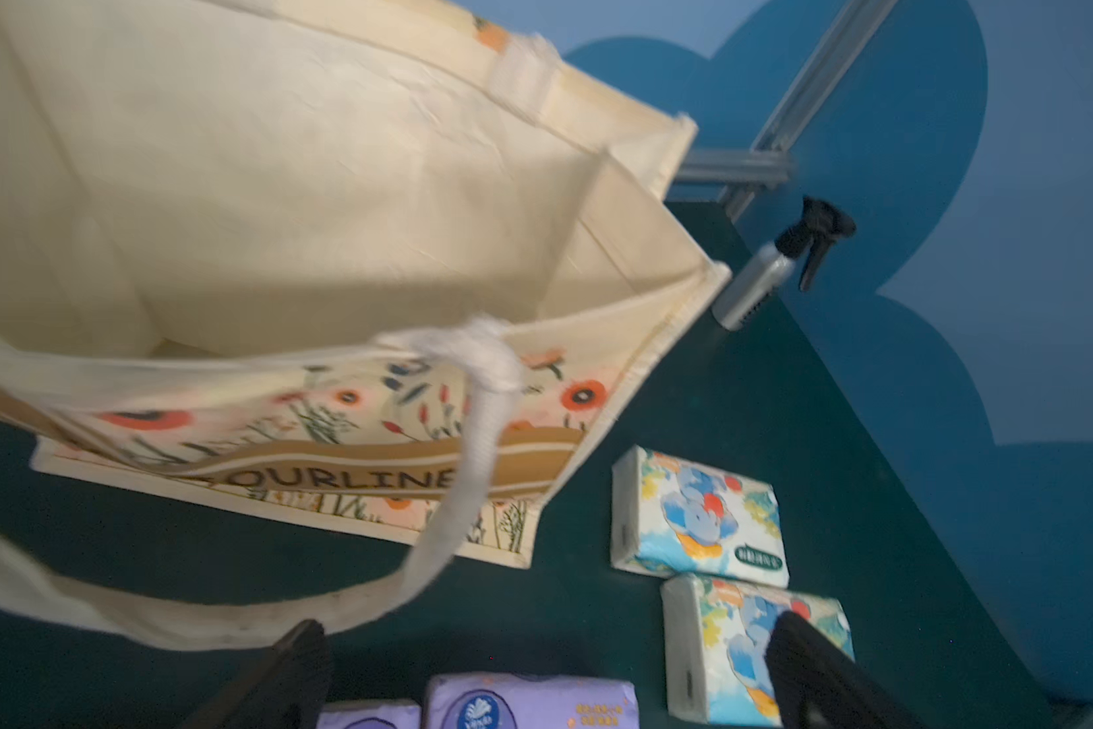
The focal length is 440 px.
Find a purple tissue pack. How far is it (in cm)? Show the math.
Position in the image: (471, 702)
Endpoints: (425, 703), (637, 703)
Apparent size = 637 - 425 = 212 px
True size ≈ 13.4 cm
Distance = focal length * true size / apparent size = 440 * 13.4 / 212 = 27.8 cm
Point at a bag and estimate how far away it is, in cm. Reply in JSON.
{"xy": [255, 166], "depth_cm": 25.9}
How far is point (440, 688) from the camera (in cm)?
26.3
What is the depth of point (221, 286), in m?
0.315
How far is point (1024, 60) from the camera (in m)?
0.417
